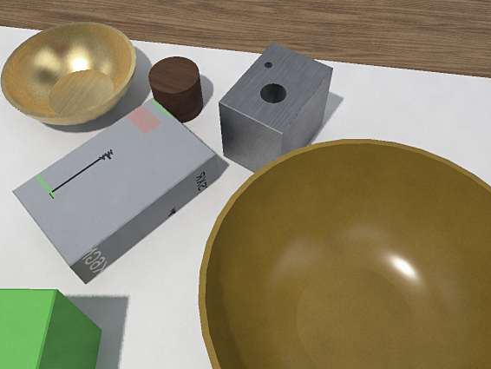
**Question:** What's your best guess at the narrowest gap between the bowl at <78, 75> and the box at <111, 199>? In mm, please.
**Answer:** 16 millimeters

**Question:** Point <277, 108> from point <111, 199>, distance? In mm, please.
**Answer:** 108 millimeters

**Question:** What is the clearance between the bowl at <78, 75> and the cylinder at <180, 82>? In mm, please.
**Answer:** 11 millimeters

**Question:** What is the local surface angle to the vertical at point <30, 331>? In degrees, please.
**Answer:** 90 deg

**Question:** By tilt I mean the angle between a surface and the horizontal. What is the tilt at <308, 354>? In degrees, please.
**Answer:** 7 deg

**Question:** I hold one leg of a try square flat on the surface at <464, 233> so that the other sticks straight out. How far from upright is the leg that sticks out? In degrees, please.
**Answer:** 60 deg

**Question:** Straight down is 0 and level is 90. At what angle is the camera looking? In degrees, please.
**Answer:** 31 deg

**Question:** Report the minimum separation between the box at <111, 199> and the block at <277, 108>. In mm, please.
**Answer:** 14 millimeters

